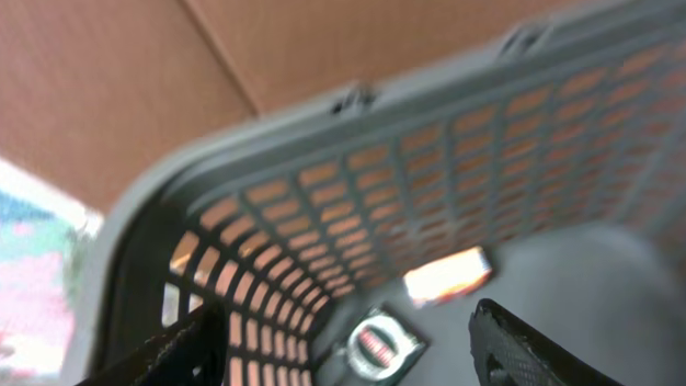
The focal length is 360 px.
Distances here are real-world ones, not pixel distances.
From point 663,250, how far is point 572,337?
0.116m

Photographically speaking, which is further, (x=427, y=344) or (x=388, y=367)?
(x=427, y=344)

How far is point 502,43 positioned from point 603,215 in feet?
0.819

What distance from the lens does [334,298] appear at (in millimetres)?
390

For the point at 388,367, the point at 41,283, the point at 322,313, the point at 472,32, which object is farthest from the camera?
the point at 41,283

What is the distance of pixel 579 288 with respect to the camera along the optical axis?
13.52 inches

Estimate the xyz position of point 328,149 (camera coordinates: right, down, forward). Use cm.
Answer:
(-0.9, -2.7, 22.4)

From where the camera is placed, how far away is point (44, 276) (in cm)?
46.7

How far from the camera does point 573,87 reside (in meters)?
0.221

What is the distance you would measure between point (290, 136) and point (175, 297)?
0.126 meters

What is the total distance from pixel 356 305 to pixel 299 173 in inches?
8.43

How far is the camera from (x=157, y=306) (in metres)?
0.208

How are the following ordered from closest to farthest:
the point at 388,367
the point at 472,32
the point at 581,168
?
1. the point at 581,168
2. the point at 472,32
3. the point at 388,367

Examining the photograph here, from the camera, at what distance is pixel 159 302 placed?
0.211 meters

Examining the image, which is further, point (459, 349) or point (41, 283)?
point (41, 283)

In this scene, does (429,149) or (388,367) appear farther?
(388,367)

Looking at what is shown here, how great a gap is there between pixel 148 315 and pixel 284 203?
0.349 feet

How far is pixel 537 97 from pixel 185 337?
9.18 inches

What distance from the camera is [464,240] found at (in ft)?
1.151

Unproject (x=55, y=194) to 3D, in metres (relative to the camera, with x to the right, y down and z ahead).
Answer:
(-0.307, 0.002, 0.378)

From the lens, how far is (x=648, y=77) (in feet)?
0.738

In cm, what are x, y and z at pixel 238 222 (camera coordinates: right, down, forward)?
(-7.5, 2.1, 25.7)

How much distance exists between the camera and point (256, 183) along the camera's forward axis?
23.3 cm
